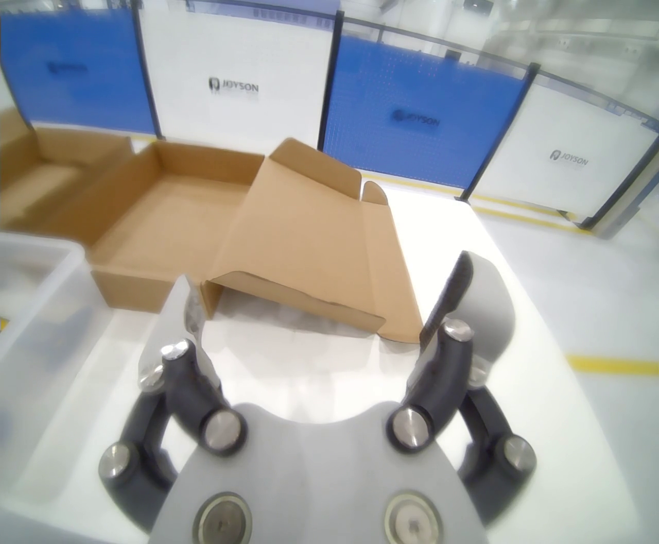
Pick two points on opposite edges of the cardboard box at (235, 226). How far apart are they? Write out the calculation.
Real size ~ 48.9 cm
Opposite edges: (64, 206), (399, 246)
Size in pixels = sqrt((399 - 64)**2 + (246 - 206)**2) = 337 px
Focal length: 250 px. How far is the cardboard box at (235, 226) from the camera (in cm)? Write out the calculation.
Distance = focal length * real size / size in pixels = 250 * 48.9 / 337 = 36.3 cm
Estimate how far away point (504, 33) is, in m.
1.64
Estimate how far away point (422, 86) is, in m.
1.87
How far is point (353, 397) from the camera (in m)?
0.25
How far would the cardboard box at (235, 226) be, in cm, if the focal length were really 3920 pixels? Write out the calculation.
Distance = focal length * real size / size in pixels = 3920 * 48.9 / 337 = 568.8 cm
